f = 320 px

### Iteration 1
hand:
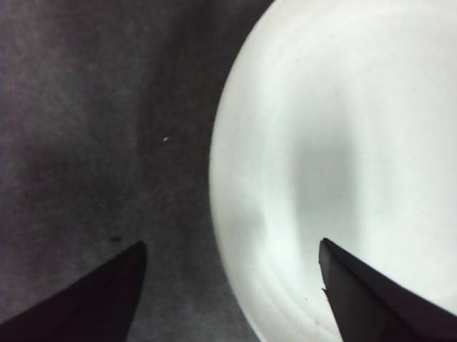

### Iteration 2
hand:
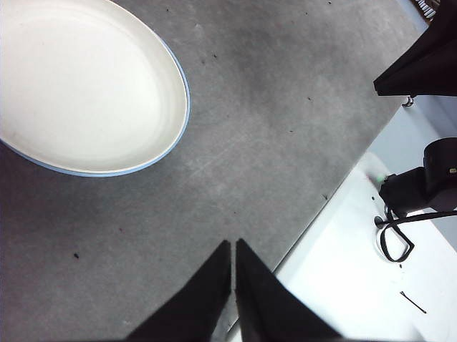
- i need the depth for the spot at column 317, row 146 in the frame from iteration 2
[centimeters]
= 48.5
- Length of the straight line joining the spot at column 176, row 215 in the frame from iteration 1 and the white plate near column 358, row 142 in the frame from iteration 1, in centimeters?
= 8.8
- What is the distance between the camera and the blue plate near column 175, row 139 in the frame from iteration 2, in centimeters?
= 30.8
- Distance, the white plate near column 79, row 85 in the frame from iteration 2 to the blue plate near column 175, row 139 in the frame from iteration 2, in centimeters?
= 11.1
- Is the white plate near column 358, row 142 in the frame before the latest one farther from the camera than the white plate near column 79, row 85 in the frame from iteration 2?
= no
